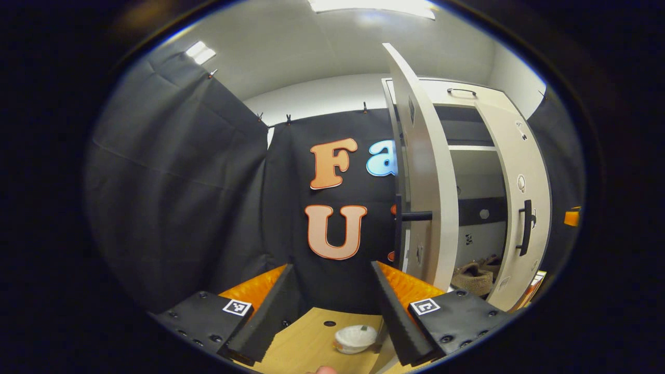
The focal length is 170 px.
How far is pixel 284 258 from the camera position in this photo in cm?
82.6

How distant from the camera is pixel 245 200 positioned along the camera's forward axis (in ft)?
2.459

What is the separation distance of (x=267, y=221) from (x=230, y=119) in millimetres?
654

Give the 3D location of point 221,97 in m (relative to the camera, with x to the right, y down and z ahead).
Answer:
(-0.560, -0.529, 0.576)

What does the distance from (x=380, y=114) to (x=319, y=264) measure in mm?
1082

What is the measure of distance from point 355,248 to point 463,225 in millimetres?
528

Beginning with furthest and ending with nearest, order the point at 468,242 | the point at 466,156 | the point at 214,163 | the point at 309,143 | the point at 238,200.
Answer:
the point at 309,143
the point at 238,200
the point at 214,163
the point at 468,242
the point at 466,156

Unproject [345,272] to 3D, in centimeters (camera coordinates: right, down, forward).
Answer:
(7.3, 49.5, 76.9)

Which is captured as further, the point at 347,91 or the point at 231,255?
the point at 347,91

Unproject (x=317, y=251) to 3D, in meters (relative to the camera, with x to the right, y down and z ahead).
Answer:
(-0.075, 0.369, 0.823)

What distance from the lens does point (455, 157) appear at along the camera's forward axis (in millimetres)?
397

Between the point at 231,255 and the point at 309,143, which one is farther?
the point at 309,143

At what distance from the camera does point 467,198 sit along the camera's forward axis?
51.1 cm

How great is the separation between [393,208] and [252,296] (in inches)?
30.49

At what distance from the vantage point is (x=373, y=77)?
145.2 cm

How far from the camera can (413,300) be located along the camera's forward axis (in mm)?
73

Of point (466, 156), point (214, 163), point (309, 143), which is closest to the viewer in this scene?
point (466, 156)

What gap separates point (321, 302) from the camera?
78.2 centimetres

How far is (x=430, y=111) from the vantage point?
0.127m

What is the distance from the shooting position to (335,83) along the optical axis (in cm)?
161.3

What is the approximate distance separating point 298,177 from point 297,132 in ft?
1.259

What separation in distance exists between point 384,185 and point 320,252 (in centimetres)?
51.3

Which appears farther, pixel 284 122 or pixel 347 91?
pixel 347 91
